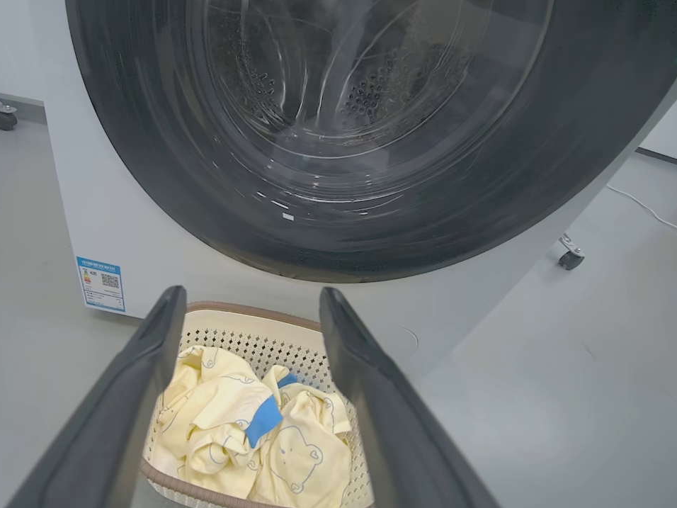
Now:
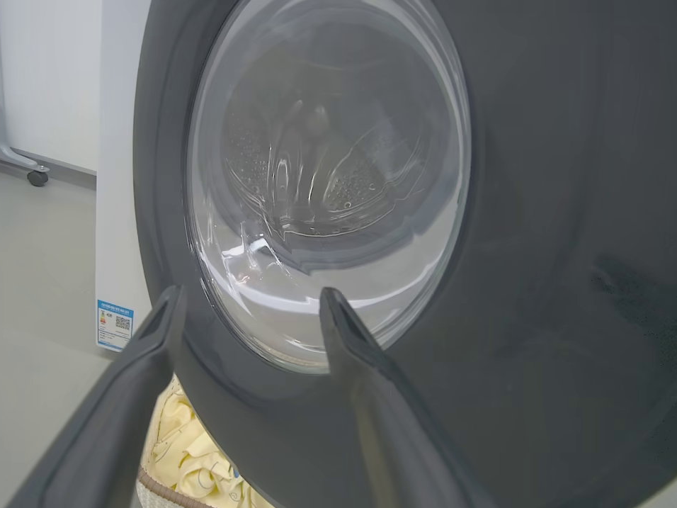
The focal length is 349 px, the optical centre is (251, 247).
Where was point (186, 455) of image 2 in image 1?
[194, 428]
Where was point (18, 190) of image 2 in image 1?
out of view
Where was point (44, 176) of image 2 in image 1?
[12, 118]
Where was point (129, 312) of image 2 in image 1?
[116, 269]
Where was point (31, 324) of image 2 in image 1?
[12, 286]
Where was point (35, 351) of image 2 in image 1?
[19, 317]
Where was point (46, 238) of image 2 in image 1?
[21, 188]
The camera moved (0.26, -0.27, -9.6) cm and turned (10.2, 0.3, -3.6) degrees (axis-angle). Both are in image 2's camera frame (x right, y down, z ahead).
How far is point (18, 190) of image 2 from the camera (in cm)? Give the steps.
Same point in image 1: out of view, so can't triangulate
Depth: about 110.1 cm
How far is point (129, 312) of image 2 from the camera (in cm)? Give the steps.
Same point in image 1: (116, 269)
Lens distortion: small
With the camera's turn undone = (116, 269) rotated by (-10.2, -0.3, 3.6) degrees = (107, 324)
Parallax in x = 107 - 129 = -22 px
Pixels from centre = 107 - 251 = -144 px
Depth = (focal length * move right - pixels from centre * move ahead) / parallax = (349 * 0.26 - (-144) * (-9.6)) / (-22) = (90.74 - 1382.4) / (-22) = -1291.66 / (-22) = 58.7 cm
